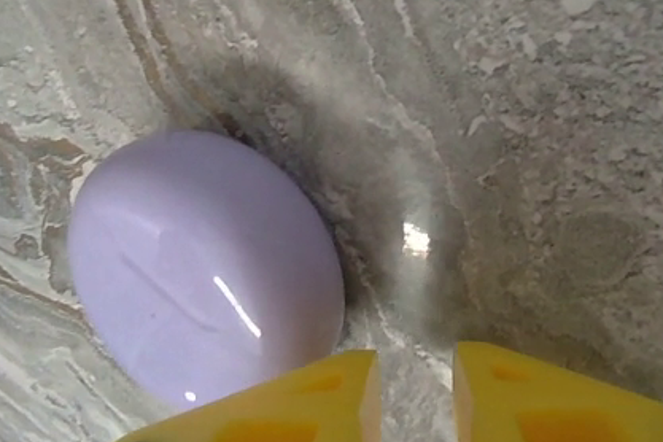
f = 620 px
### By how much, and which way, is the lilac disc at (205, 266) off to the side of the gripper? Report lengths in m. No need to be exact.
left by 0.03

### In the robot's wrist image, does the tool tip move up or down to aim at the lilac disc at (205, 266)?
up

